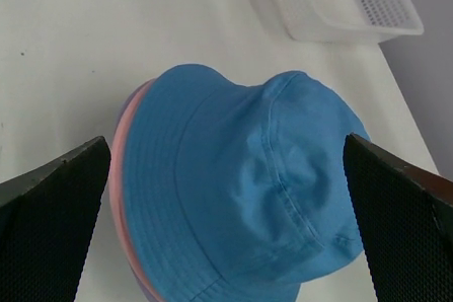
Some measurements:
> Determine the left-right offset of the blue hat from the fingertips.
Right by 0.4 in.
> Along the approach direction, how far is the blue hat past the fingertips?
1.1 in.
